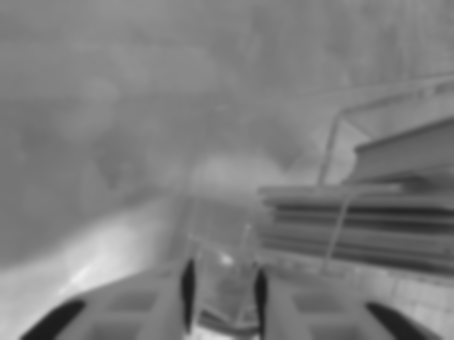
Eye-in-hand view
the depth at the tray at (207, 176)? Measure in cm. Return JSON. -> {"result_cm": 13.2}
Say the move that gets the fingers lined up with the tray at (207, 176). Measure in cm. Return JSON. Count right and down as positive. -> {"right_cm": -0.8, "down_cm": -1.2}
